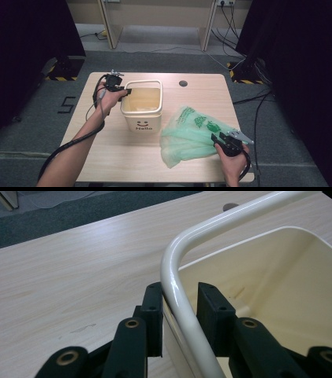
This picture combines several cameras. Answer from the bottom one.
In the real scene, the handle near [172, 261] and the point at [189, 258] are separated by 23 cm, point to point.
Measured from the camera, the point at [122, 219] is 35 cm away.
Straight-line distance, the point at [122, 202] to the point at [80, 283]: 126 cm.
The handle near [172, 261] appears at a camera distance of 9 cm.
